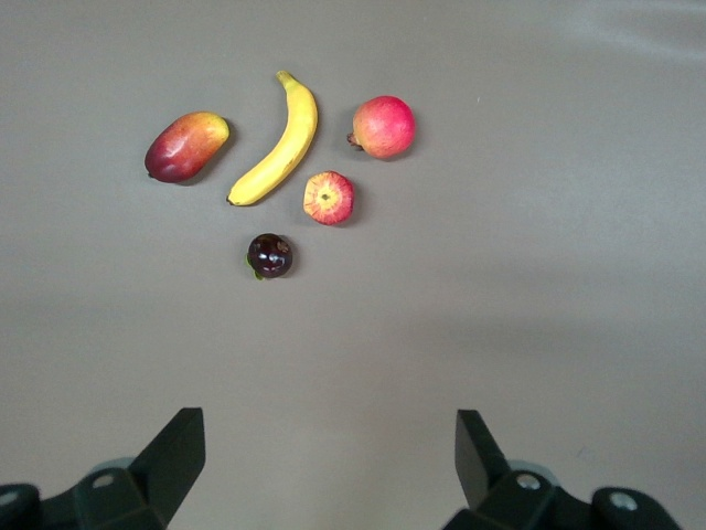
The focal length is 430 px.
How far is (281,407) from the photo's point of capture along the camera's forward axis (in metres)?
0.641

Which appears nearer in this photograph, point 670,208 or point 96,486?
point 96,486

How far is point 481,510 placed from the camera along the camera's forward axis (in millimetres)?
89

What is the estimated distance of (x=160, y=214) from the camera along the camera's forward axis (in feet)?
2.010

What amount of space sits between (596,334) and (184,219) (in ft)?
2.003

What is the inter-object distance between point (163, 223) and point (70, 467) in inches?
16.48

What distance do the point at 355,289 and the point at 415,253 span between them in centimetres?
9.9

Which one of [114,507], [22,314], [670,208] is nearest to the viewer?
[114,507]

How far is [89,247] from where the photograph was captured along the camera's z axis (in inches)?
24.48

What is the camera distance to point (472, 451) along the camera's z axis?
12.6 centimetres

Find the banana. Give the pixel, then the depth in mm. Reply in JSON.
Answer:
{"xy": [281, 145], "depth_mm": 557}

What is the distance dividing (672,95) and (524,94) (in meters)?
0.193

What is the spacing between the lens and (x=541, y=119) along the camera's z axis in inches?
22.59

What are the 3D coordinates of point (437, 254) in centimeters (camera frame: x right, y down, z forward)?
(11.4, -2.1, 60.2)

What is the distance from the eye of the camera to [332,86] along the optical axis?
0.582 meters

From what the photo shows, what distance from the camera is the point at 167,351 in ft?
2.092

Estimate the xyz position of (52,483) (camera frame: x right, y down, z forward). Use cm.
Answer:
(-48.1, 33.7, 67.1)

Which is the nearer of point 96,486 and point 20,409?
point 96,486

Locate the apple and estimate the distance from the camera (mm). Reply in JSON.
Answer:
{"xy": [329, 198], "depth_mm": 537}
